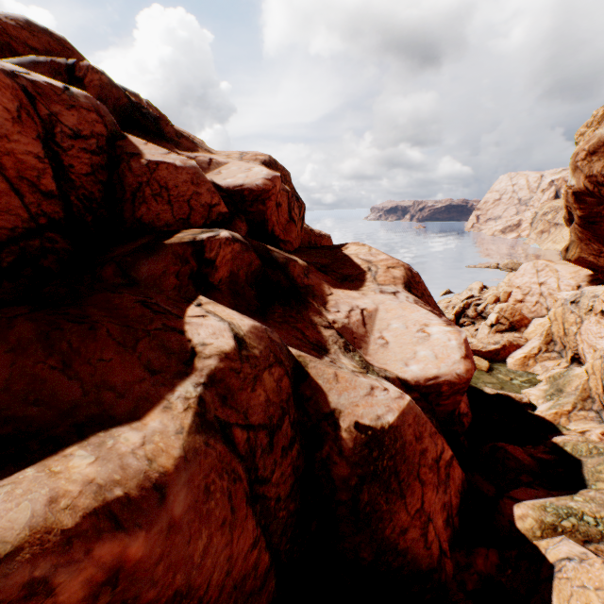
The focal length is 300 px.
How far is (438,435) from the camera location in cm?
1130

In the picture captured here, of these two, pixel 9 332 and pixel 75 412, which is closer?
pixel 75 412

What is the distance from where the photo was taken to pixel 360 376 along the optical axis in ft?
37.8

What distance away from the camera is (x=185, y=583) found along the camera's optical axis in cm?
492

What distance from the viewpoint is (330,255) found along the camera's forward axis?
23297mm

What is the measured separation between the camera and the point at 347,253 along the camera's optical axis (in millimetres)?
23281

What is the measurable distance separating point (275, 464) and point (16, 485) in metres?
5.68

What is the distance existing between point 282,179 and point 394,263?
41.3ft

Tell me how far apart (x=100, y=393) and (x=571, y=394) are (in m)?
31.1

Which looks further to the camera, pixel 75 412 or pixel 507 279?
pixel 507 279

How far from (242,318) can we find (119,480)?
243 inches

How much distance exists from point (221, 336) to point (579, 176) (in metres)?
31.6

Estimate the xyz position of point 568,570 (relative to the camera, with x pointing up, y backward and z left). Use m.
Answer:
(-8.56, -9.62, -8.50)

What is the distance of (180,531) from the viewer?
15.9 ft

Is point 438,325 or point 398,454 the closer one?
point 398,454

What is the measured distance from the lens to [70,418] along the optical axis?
5.64m

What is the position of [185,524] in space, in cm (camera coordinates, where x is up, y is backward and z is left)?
(-367, -498, 192)

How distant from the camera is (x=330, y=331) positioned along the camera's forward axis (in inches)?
563

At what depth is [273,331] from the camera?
10.6 m

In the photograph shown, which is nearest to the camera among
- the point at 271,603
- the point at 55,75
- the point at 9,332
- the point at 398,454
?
the point at 9,332

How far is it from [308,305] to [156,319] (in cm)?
785

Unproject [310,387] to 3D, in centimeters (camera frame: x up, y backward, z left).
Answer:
(-297, -1050, -28)

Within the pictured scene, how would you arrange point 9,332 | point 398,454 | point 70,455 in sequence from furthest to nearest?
point 398,454 > point 9,332 > point 70,455
